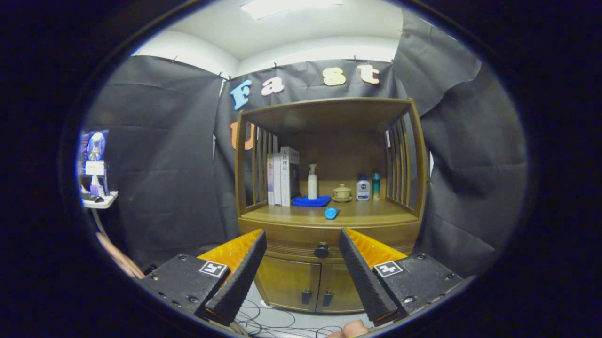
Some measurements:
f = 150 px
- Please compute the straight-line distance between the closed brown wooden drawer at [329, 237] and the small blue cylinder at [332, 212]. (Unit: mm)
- approx. 86mm
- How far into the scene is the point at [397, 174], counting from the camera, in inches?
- approx. 19.8in
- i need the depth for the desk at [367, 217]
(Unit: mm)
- approx. 399mm
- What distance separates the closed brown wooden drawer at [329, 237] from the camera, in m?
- approx. 0.356m
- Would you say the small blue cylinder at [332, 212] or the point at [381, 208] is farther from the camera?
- the point at [381, 208]
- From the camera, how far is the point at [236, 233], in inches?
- approx. 44.8in
